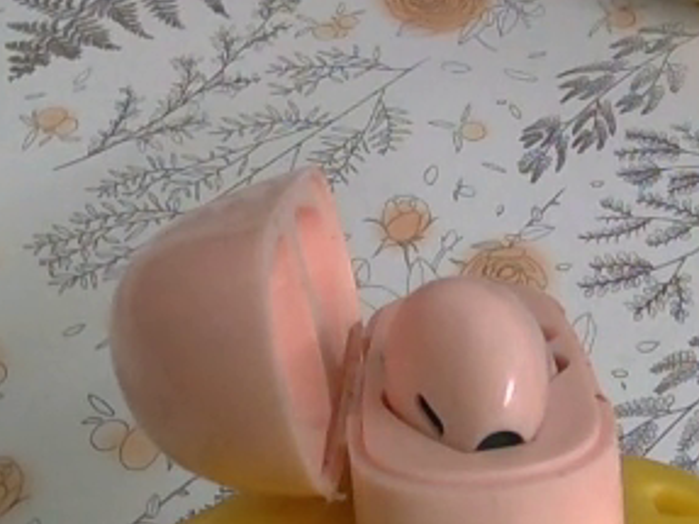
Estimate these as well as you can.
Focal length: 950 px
### Can you estimate how far the earbud near (x=463, y=352) is from the lid near (x=237, y=305), in inches?
Roughly 0.6 inches

### How wide does the earbud near (x=463, y=352) measure, in inches?
Roughly 0.5 inches

### Estimate the distance from the camera to the salmon-pink charging case. Answer in inches.
Roughly 2.5 inches

